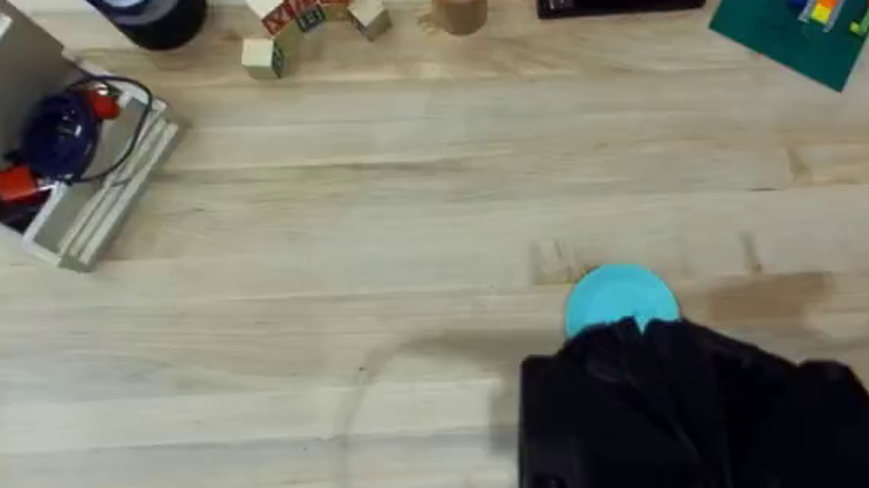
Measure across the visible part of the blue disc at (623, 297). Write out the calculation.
Physical span ≈ 10.7 cm
Edges: (567, 303), (671, 292)
Span in the image = √((671 − 567)² + (303 − 292)²) = 105 px
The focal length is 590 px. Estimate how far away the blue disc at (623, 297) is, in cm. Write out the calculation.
Depth = focal length × physical span ÷ span in the image = 590 × 10.7 ÷ 105 = 60.1 cm
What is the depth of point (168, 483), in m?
0.566
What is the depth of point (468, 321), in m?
0.595
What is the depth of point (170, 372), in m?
0.580
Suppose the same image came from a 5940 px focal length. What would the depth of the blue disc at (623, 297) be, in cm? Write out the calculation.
Depth = focal length × physical span ÷ span in the image = 5940 × 10.7 ÷ 105 = 605.3 cm
